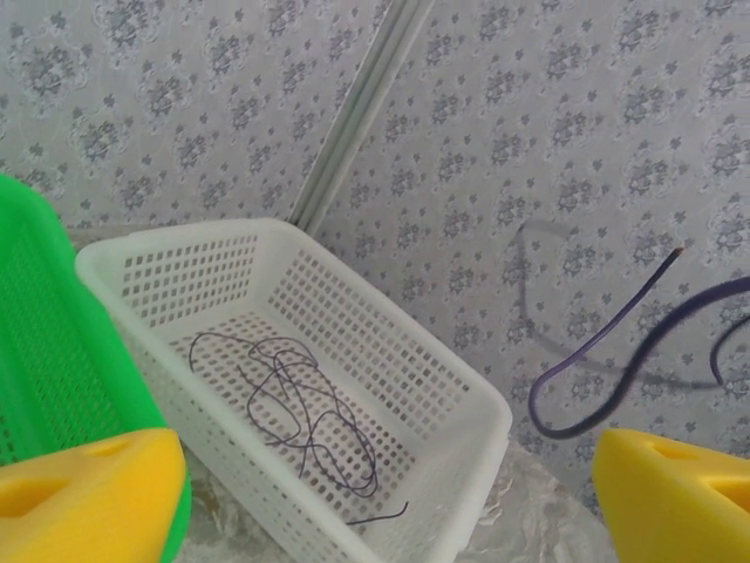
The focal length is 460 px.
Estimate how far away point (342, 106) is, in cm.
74.5
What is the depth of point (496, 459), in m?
0.388
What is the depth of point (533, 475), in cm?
57.4
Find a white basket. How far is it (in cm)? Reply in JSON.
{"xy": [177, 233], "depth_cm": 41.7}
